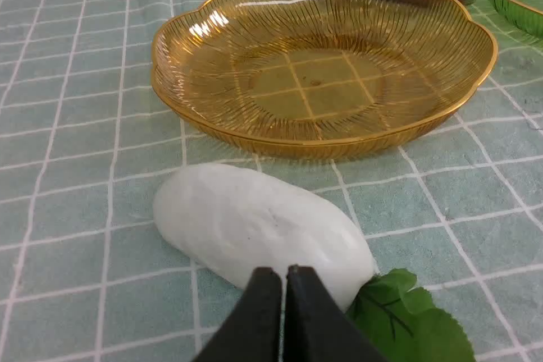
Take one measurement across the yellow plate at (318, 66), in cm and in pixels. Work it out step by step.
True size ≈ 23.3 cm
Edges: (151, 73), (496, 58)
Size in the image = √((496 − 151)² + (73 − 58)²) = 345 px
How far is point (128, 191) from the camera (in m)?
0.325
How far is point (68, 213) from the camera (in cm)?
31.4
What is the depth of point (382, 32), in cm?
42.9
